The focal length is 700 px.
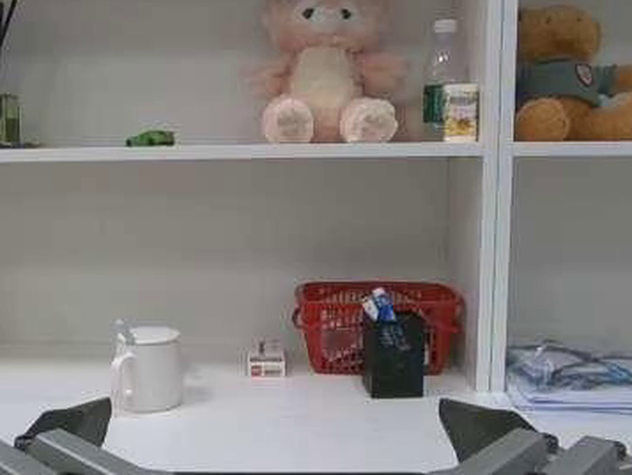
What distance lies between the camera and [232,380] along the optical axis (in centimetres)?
102.9

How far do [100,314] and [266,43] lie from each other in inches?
21.98

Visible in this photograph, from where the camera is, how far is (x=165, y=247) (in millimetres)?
1208

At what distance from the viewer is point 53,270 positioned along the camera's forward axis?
3.971 ft

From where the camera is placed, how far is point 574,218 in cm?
121.1

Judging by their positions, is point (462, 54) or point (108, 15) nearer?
point (462, 54)

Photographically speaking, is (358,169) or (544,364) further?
(358,169)

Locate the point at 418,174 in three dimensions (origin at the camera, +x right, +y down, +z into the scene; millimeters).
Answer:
(170, -105, 1201)

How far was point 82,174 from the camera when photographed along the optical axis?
3.910 feet

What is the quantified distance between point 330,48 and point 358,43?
1.81 inches

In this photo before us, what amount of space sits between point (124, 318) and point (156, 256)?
12.9cm

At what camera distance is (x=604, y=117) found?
3.365ft

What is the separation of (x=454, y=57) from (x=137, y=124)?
0.53 meters

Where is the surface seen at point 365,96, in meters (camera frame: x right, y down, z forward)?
(0.073, -0.215, 1.084)

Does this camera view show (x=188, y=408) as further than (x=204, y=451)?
Yes

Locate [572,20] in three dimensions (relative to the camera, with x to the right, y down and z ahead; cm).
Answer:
(37.2, -31.7, 106.5)

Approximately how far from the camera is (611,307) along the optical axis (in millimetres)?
1229

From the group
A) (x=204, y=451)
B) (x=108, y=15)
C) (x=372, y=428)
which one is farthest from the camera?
(x=108, y=15)

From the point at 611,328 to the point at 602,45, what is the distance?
472 mm

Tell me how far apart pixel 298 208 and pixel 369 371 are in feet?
1.12

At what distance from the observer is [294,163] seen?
119.3 cm

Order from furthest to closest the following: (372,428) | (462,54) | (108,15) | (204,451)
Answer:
1. (108,15)
2. (462,54)
3. (372,428)
4. (204,451)

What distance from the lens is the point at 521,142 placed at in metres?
0.99
